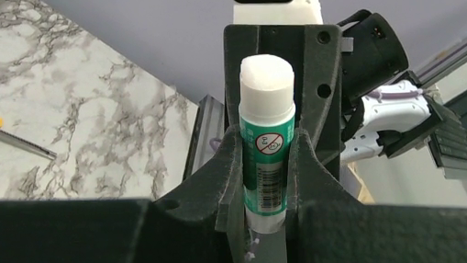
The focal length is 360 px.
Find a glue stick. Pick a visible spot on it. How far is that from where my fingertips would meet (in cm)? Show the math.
Where the fingertips would meet: at (271, 136), depth ~ 14.9 cm
Glue stick: at (267, 76), depth ~ 11.2 cm
Forward = object depth - fingertip depth = 11.2 - 14.9 = -3.7 cm
Right of the fingertips ~ 0.1 cm
Down from the fingertips ~ -2.3 cm
Straight-line distance = sqrt(forward**2 + right**2 + down**2) = sqrt((-3.7)**2 + 0.1**2 + (-2.3)**2) = 4.4 cm
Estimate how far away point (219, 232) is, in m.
0.065
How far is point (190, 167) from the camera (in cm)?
66.6
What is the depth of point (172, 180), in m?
0.615
